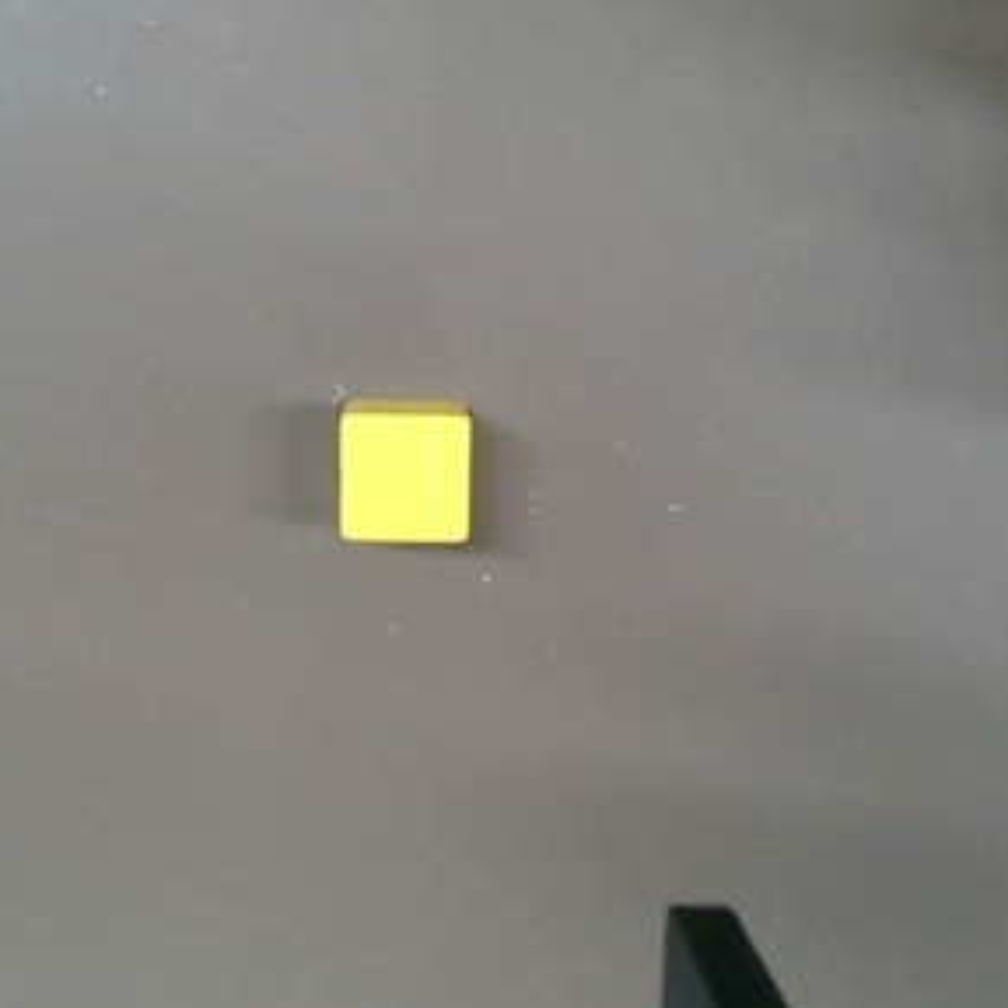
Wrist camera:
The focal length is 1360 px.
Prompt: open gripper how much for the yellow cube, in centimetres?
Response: 5.0 cm

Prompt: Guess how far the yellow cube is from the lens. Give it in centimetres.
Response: 52.0 cm

